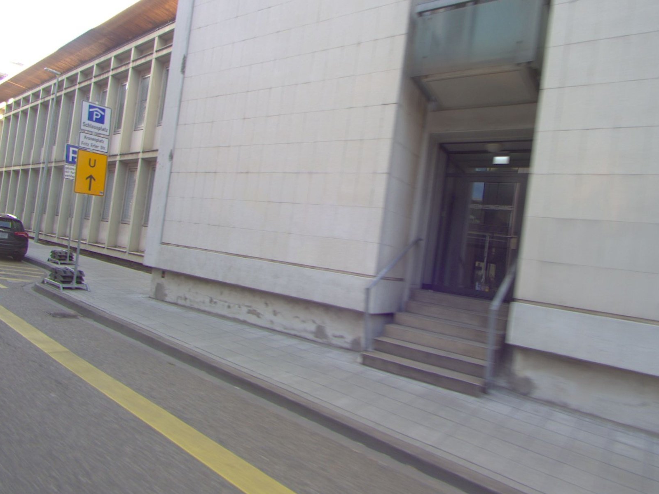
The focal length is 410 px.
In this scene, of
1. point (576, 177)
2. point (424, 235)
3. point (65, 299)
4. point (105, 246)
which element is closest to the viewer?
point (576, 177)

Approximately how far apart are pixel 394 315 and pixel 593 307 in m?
2.72

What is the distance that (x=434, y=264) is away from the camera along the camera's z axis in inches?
301

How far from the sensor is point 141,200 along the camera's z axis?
16.0 meters

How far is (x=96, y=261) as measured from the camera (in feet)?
54.3

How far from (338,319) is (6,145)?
3209cm

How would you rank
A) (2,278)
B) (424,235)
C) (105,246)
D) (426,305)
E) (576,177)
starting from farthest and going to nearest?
1. (105,246)
2. (2,278)
3. (424,235)
4. (426,305)
5. (576,177)

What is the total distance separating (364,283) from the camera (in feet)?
19.7

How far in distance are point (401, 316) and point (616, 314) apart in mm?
2796

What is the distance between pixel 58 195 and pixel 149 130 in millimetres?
9808

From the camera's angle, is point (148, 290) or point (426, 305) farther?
point (148, 290)

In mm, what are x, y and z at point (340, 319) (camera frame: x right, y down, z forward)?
(187, 1102, 6383)

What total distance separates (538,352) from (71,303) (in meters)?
8.04

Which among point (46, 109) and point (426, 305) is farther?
point (46, 109)

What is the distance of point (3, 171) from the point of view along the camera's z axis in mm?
28709

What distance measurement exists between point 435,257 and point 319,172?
2.74 meters

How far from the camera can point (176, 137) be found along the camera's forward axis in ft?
29.9

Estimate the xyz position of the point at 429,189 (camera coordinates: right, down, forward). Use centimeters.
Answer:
(179, -98, 718)

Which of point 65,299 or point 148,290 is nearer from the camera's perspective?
point 65,299

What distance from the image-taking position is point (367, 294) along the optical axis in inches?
217

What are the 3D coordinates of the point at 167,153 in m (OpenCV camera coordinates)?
(-3.51, -1.97, 9.19)

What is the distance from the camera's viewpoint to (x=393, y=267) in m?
6.46

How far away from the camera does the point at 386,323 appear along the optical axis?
658cm
